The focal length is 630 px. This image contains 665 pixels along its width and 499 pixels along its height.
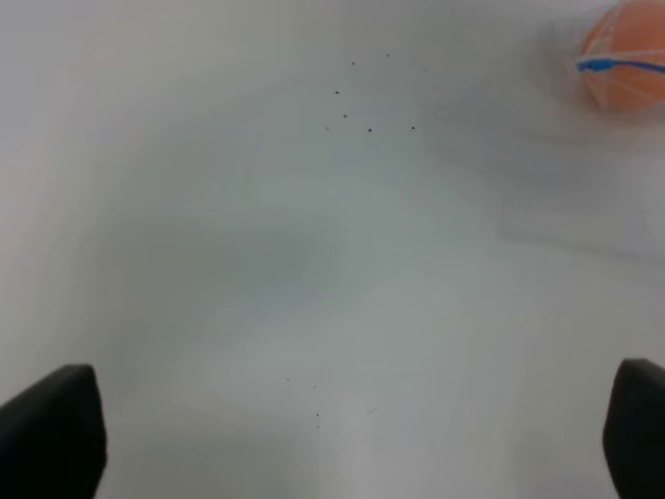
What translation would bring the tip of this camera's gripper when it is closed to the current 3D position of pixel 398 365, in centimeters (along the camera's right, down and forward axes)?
(2.6, 2.5, 18.7)

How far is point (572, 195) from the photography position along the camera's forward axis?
1.197 feet

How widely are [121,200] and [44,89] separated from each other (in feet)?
0.331

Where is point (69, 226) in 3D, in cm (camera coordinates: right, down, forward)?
(-14.6, -1.5, 34.5)

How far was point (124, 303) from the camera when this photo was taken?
12.72 inches

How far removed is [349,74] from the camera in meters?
0.406

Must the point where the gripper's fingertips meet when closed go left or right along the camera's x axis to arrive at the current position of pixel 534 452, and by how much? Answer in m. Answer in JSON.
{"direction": "right", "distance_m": 0.087}

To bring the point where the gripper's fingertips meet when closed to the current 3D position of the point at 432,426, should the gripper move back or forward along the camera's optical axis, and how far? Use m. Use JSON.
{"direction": "forward", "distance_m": 0.173}

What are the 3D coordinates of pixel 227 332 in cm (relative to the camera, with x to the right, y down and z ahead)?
(-5.6, 4.0, 31.7)

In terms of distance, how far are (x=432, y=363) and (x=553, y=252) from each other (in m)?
0.096

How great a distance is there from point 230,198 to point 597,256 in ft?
0.675

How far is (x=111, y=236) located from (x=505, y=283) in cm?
21.3

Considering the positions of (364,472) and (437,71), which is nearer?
(364,472)

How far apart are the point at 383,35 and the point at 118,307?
0.246 m

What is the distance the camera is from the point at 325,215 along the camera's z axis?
35.3cm

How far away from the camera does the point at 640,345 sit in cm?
32.1

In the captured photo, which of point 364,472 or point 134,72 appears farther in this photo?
point 134,72

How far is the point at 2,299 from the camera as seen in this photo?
0.322 metres

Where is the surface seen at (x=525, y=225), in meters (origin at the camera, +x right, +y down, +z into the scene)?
(0.105, -0.016, 0.354)

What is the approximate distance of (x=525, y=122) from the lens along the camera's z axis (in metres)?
0.391

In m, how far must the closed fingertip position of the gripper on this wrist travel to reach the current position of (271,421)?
0.182

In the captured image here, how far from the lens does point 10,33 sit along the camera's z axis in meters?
0.416

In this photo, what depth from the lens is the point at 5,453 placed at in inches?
3.61

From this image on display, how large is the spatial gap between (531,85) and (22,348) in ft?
1.087
